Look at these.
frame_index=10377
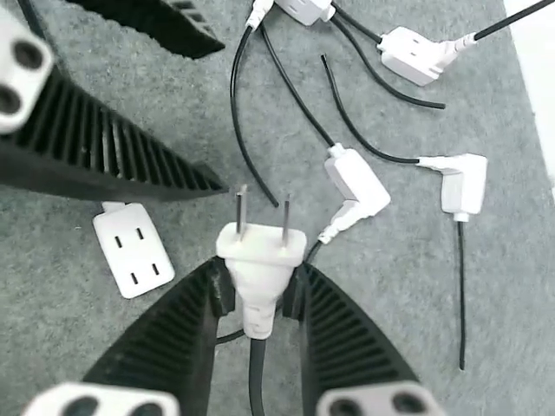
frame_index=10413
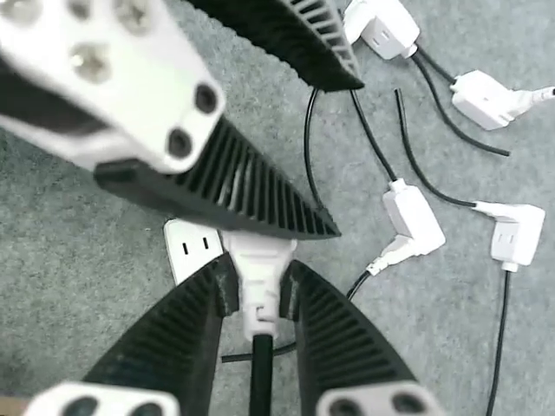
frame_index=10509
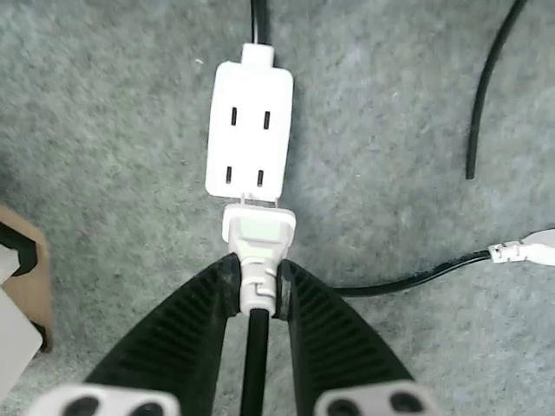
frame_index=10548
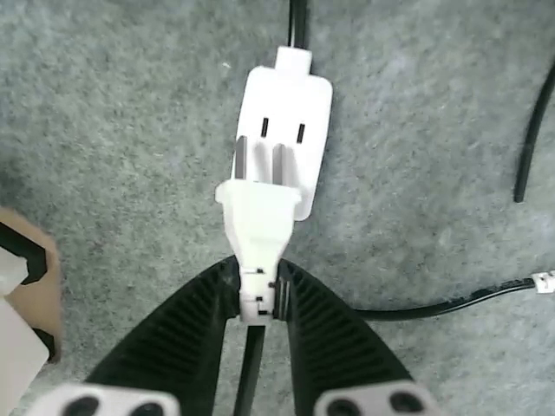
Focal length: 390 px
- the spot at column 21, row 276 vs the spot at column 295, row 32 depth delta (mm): 39
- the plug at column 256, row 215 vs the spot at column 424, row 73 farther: spot at column 424, row 73
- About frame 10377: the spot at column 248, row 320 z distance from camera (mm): 136
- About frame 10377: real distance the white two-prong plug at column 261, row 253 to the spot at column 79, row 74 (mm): 178
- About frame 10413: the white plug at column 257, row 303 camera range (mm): 126
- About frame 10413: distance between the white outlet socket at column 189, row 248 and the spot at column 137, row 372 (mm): 143
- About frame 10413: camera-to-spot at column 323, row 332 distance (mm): 98
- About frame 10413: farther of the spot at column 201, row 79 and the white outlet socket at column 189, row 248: white outlet socket at column 189, row 248
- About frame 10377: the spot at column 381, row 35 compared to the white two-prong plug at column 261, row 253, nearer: white two-prong plug at column 261, row 253
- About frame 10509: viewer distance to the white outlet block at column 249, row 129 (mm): 142
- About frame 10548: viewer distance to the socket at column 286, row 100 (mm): 125
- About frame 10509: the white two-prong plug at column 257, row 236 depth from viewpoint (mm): 136
